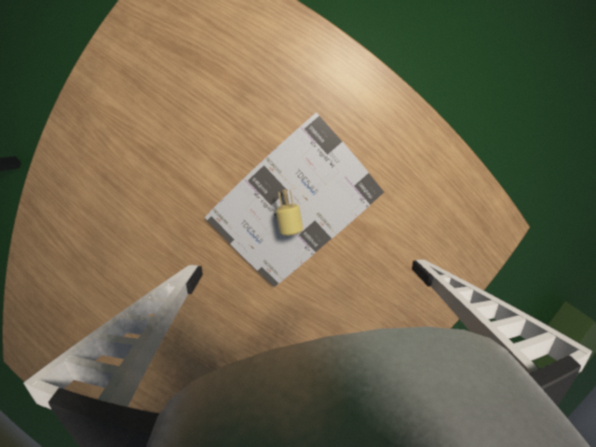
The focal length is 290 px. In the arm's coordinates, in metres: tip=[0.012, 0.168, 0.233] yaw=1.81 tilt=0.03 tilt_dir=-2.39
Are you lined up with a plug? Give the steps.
Plug: pixel (289, 216)
Spot straight below the gripper: (297, 194)
Offset right in the image ~ -0.010 m
Offset up in the image ~ -0.019 m
Image right, in the arm's axes = (cos(yaw), sin(yaw)) = (cos(1.81), sin(1.81)) = (-0.237, 0.972)
Image up, in the arm's axes = (-sin(yaw), cos(yaw)) = (-0.972, -0.237)
Move = offset right * image right + offset up * image up = -0.010 * (-0.237, 0.972) + (-0.019) * (-0.972, -0.237) = (0.021, -0.005) m
New position = tip + move = (0.012, 0.168) + (0.021, -0.005) = (0.033, 0.163) m
Length of the move = sqrt(0.021**2 + (-0.005)**2) = 0.022 m
Lined up (within 0.02 m)? 0.022 >= 0.02, so no
